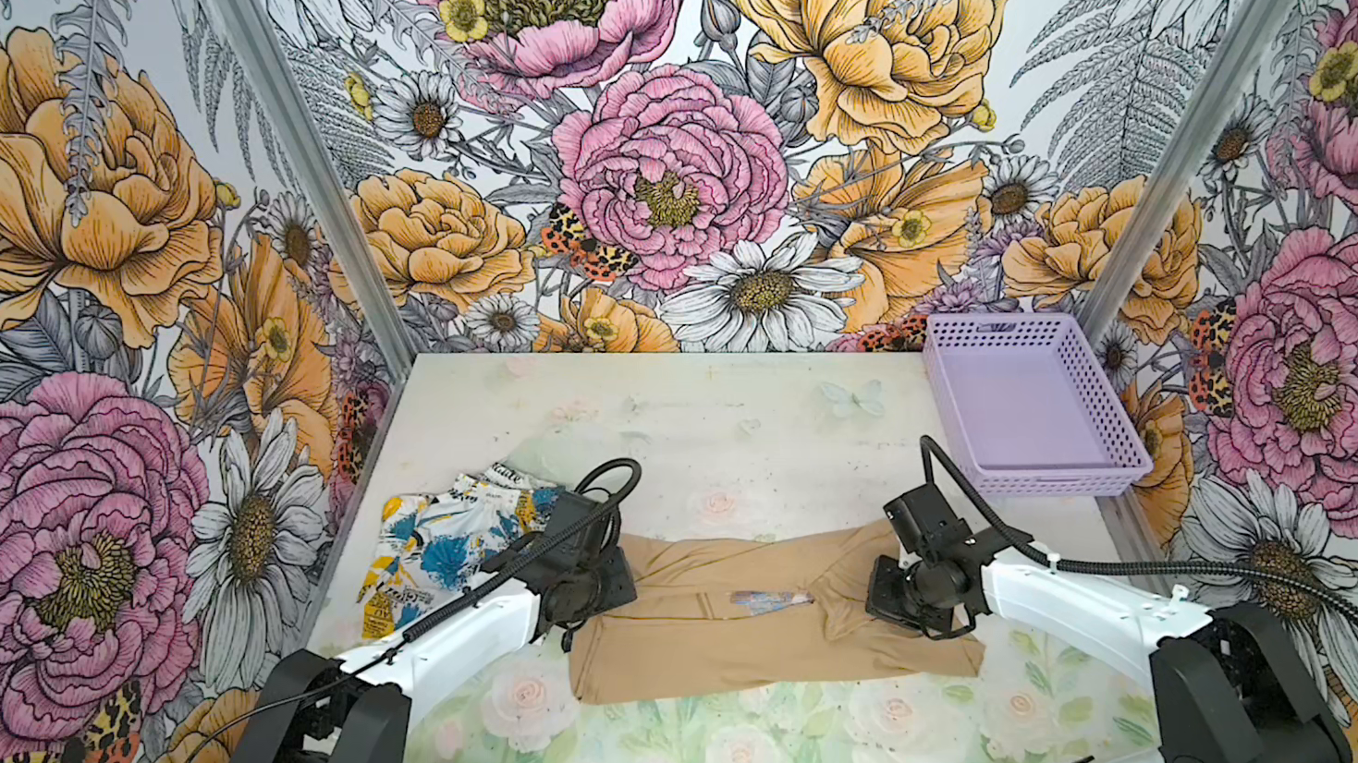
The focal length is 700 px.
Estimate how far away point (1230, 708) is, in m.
0.443
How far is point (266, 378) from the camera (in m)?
0.892
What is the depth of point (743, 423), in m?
1.149
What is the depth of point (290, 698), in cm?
44.2
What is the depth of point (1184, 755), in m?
0.462
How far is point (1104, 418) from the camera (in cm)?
109.5
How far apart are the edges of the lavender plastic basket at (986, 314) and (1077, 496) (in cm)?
36.7
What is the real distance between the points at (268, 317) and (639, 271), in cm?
52.0
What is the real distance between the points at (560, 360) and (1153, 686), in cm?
100.9
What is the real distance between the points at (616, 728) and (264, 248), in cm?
74.5
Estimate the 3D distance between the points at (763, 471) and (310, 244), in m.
0.734
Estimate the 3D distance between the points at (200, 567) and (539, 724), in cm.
41.9
